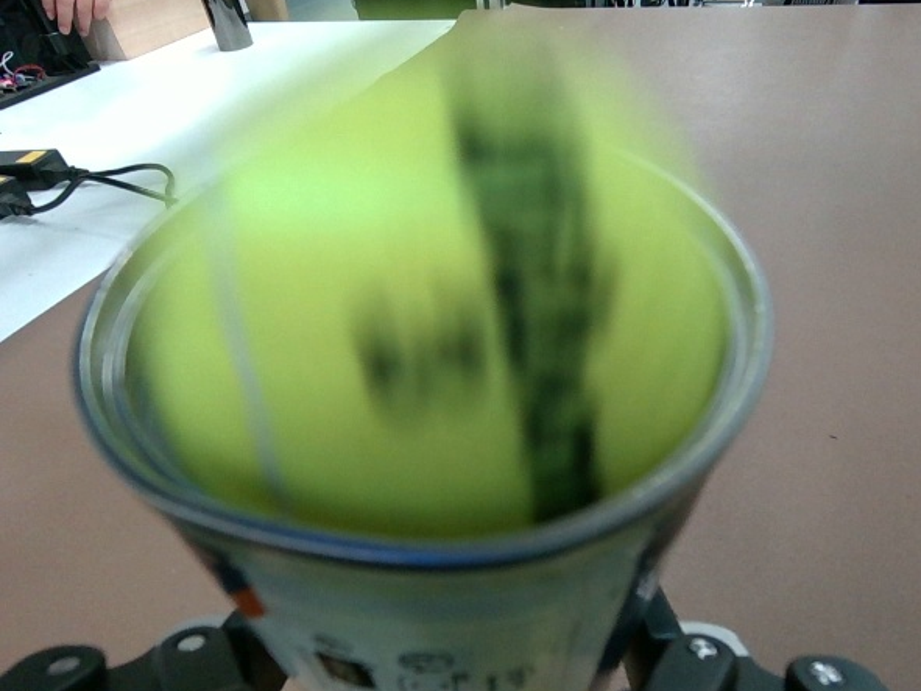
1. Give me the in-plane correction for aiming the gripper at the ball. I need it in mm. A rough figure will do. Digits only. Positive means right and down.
[-8, -76]
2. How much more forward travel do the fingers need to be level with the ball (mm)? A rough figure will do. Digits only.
11
